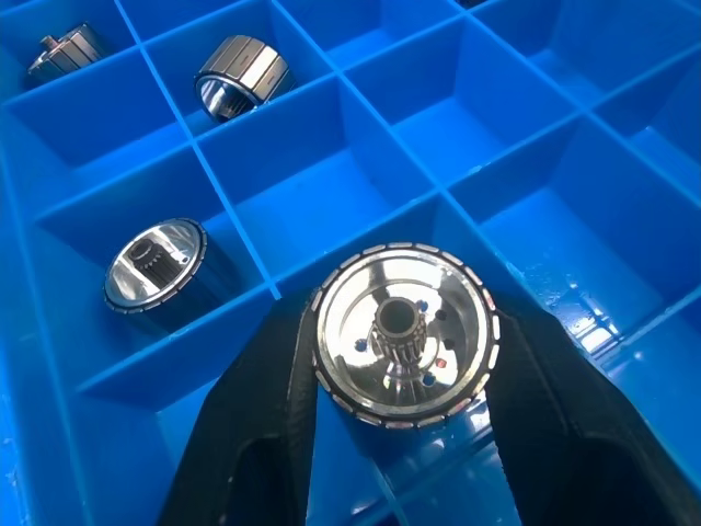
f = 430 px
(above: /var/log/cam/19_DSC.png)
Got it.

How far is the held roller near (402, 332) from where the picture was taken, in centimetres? 8.7 cm
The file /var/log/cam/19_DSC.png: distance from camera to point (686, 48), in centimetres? 13.7 cm
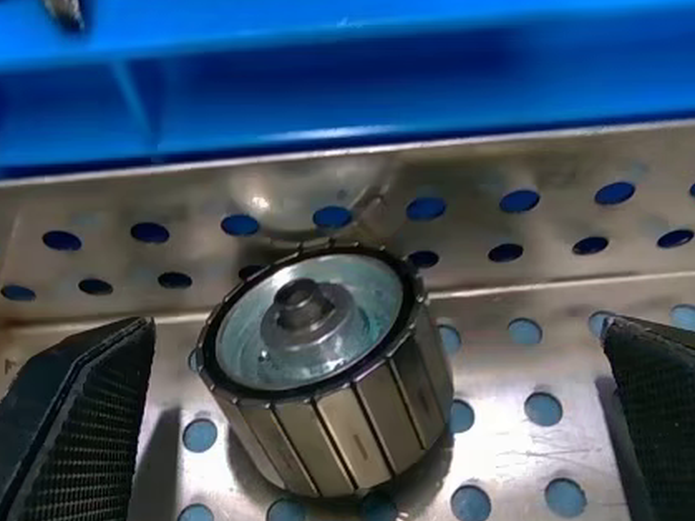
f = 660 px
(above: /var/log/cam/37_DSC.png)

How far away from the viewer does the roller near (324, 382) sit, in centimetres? 8.4 cm
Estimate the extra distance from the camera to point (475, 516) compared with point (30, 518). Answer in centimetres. 4.4 cm
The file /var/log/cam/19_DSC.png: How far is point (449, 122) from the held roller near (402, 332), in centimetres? 11.2 cm
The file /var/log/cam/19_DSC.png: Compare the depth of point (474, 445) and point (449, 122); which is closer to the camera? point (474, 445)
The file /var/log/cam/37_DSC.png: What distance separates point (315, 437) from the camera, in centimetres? 8.5 cm
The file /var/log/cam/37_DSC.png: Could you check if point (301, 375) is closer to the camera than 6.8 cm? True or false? false
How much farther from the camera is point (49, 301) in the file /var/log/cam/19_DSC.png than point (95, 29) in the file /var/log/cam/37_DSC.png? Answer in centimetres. 2.6 cm
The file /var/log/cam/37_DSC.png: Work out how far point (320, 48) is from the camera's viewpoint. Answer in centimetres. 9.1 cm
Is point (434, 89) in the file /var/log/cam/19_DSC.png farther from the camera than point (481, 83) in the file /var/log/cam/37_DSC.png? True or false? true
